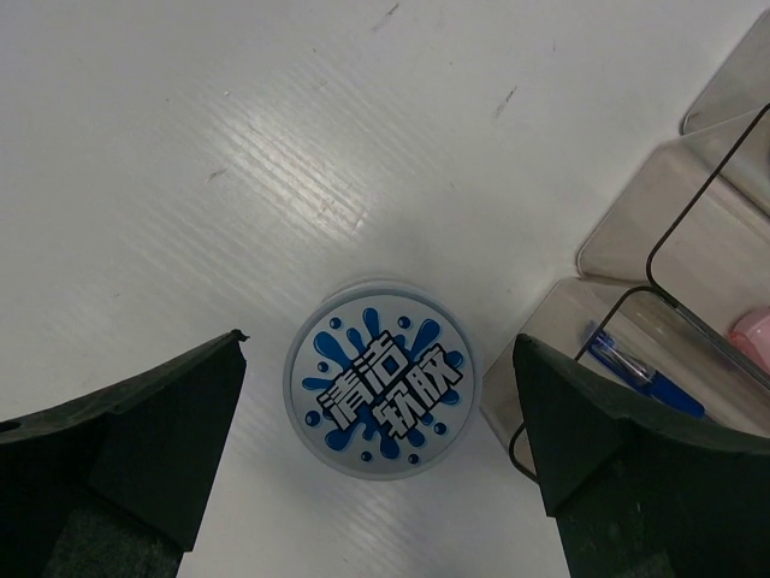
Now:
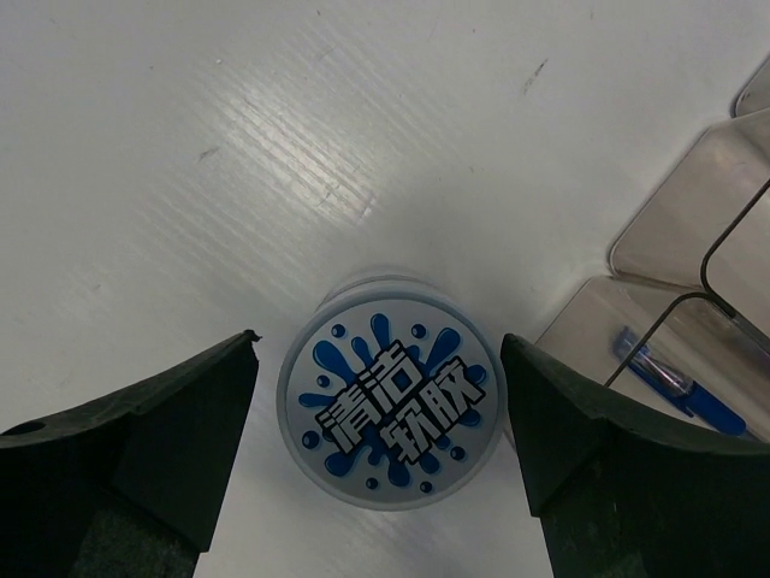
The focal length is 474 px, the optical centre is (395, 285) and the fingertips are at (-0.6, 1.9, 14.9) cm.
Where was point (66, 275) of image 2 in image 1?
[89, 284]
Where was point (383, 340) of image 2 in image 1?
[374, 331]
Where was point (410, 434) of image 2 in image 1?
[399, 412]
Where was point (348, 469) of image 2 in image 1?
[345, 443]
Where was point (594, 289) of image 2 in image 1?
[564, 289]
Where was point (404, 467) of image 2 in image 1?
[394, 442]
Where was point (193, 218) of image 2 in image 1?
[203, 232]
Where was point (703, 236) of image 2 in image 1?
[654, 238]
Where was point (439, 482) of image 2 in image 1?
[425, 454]
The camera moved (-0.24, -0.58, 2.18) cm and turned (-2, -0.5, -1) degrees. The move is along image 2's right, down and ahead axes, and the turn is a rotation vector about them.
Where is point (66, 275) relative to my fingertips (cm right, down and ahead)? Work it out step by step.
Same point in image 1: (89, 284)
Lens distortion: small
Corrected for the turn = (89, 284) rotated by (2, 0.5, 1) degrees = (95, 262)
Parallax in x = 95 - 66 = 29 px
Pixels from centre = 95 - 395 = -300 px
Depth = (focal length · move right - pixels from centre · move ahead) / parallax = (474 · (-0.24) - (-300) · 2.18) / 29 = (-113.76 - (-654)) / 29 = 540.24 / 29 = 18.6 cm
Right of the camera ≈ -13.1 cm
Down from the camera ≈ -0.4 cm
Offset = (right, down, depth) - fingertips = (-13.1, -0.4, 18.6) - (-0.6, 1.9, 14.9) = (-12.5, -2.3, 3.7) cm
Would closing now pinch that exact spot? no
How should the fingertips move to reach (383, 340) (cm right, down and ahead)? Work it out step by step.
Same point in image 1: (374, 331)
Lens distortion: small
Corrected for the turn = (374, 331) rotated by (2, 0.5, 1) degrees = (378, 314)
Parallax in y = 314 - 340 = -26 px
Pixels from centre = 314 - 285 = 29 px
Depth = (focal length · move down - pixels from centre · move ahead) / parallax = (474 · (-0.58) - 29 · 2.18) / (-26) = (-274.92 - 63.22) / (-26) = -338.14 / (-26) = 13.0 cm
Right of the camera = (x - centre x) · depth / focal length = (383 - 395) · 13.0 / 474 = -0.3 cm
Down from the camera = (y - centre y) · depth / focal length = (340 - 285) · 13.0 / 474 = 1.5 cm
Offset = (right, down, depth) - fingertips = (-0.3, 1.5, 13.0) - (-0.6, 1.9, 14.9) = (0.3, -0.4, -1.9) cm
Would closing now pinch that exact spot? maybe
